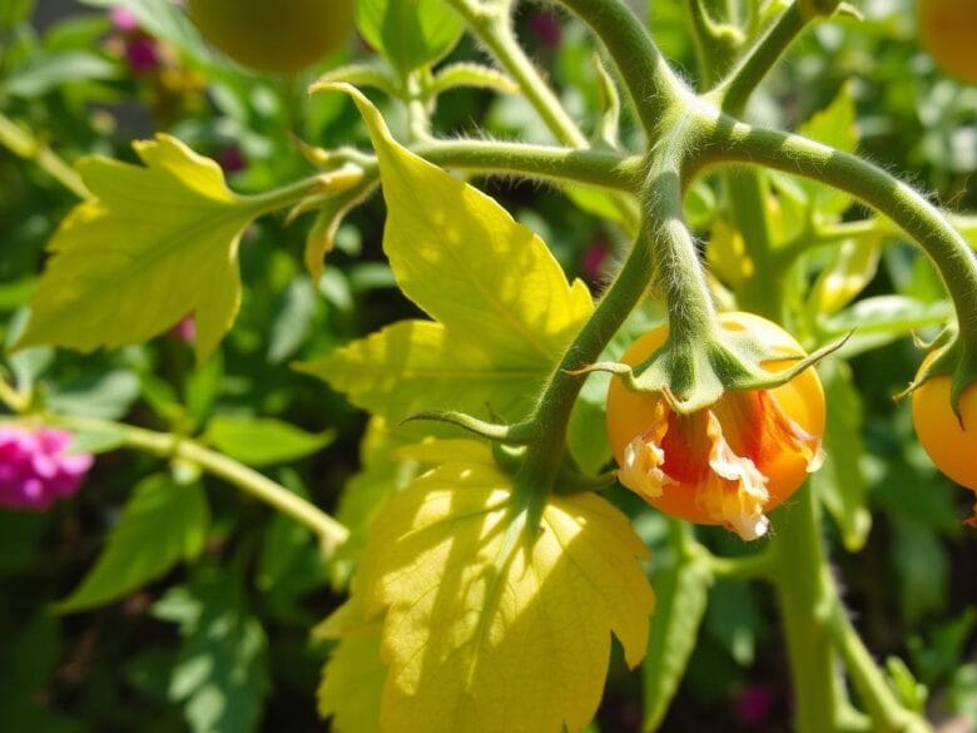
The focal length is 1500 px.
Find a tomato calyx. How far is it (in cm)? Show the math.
Location: (713, 367)
Endpoints: (573, 372), (849, 336)
Span in the image = sqrt((849 - 573)^2 + (372 - 336)^2) = 278 px
True span ≈ 3.2 cm
Depth = focal length * true span / span in the image = 1500 * 3.2 / 278 = 17.3 cm
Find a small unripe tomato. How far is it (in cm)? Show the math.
Location: (718, 440)
Endpoints: (616, 456), (823, 422)
Span in the image = sqrt((823 - 616)^2 + (456 - 422)^2) = 210 px
True span ≈ 2.5 cm
Depth = focal length * true span / span in the image = 1500 * 2.5 / 210 = 17.9 cm
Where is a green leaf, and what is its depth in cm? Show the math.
Location: (462, 298)
Endpoints: (352, 88), (480, 411)
Span in the image = sqrt((480 - 352)^2 + (411 - 88)^2) = 347 px
True span ≈ 4.7 cm
Depth = focal length * true span / span in the image = 1500 * 4.7 / 347 = 20.3 cm
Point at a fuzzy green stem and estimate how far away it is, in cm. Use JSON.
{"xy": [879, 199], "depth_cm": 18.7}
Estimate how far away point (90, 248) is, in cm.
23.8
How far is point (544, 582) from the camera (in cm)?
18.5
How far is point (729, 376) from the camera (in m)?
0.17
